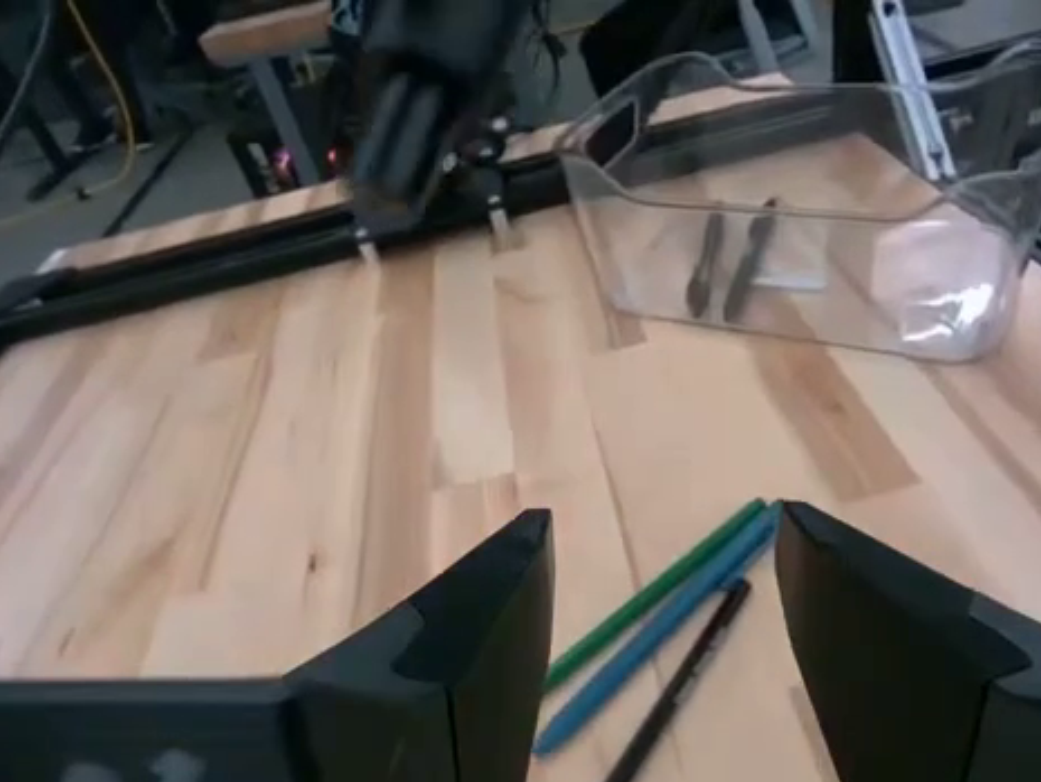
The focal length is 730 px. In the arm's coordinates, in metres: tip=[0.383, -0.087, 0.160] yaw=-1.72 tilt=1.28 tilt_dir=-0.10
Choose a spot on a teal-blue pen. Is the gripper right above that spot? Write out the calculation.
Teal-blue pen: pixel (641, 650)
Spot straight below the gripper: below the picture
Offset right in the picture ~ -0.020 m
Offset up in the picture ~ 0.092 m
Picture right, in the arm's axes = (cos(yaw), sin(yaw)) = (cos(-1.72), sin(-1.72)) = (-0.149, -0.989)
Picture up, in the arm's axes = (-sin(yaw), cos(yaw)) = (0.989, -0.149)
Move = offset right * picture right + offset up * picture up = -0.020 * (-0.149, -0.989) + 0.092 * (0.989, -0.149) = (0.094, 0.006) m
New position = tip + move = (0.383, -0.087) + (0.094, 0.006) = (0.477, -0.081) m
Length of the move = sqrt(0.094**2 + 0.006**2) = 0.094 m
Lined up (within 0.02 m)? 0.094 >= 0.02, so no
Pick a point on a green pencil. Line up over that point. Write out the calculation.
Green pencil: pixel (668, 588)
Spot straight below the gripper: below the picture
Offset right in the picture ~ -0.007 m
Offset up in the picture ~ 0.120 m
Picture right, in the arm's axes = (cos(yaw), sin(yaw)) = (cos(-1.72), sin(-1.72)) = (-0.149, -0.989)
Picture up, in the arm's axes = (-sin(yaw), cos(yaw)) = (0.989, -0.149)
Move = offset right * picture right + offset up * picture up = -0.007 * (-0.149, -0.989) + 0.120 * (0.989, -0.149) = (0.120, -0.011) m
New position = tip + move = (0.383, -0.087) + (0.120, -0.011) = (0.503, -0.098) m
Length of the move = sqrt(0.120**2 + (-0.011)**2) = 0.121 m
Lined up before the move (within 0.02 m)? 0.121 >= 0.02, so no
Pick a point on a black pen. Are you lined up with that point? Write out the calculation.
Black pen: pixel (672, 691)
Spot straight below the gripper: below the picture
Offset right in the picture ~ -0.009 m
Offset up in the picture ~ 0.075 m
Picture right, in the arm's axes = (cos(yaw), sin(yaw)) = (cos(-1.72), sin(-1.72)) = (-0.149, -0.989)
Picture up, in the arm's axes = (-sin(yaw), cos(yaw)) = (0.989, -0.149)
Move = offset right * picture right + offset up * picture up = -0.009 * (-0.149, -0.989) + 0.075 * (0.989, -0.149) = (0.076, -0.002) m
New position = tip + move = (0.383, -0.087) + (0.076, -0.002) = (0.459, -0.089) m
Length of the move = sqrt(0.076**2 + (-0.002)**2) = 0.076 m
Lined up (within 0.02 m)? 0.076 >= 0.02, so no
